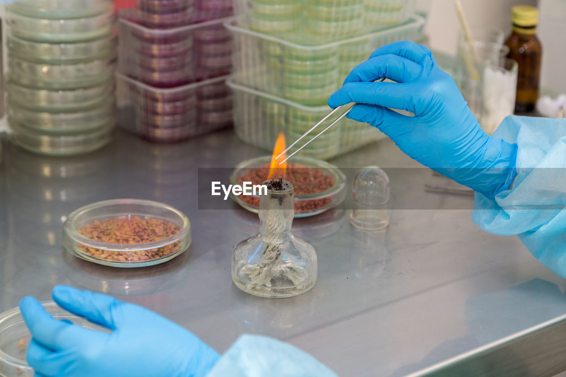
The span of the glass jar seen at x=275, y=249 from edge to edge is 0.06m.
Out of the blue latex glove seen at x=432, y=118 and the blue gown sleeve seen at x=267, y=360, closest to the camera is the blue gown sleeve.
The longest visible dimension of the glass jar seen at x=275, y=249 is 0.09m.
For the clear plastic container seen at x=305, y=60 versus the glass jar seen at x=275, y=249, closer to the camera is the glass jar.
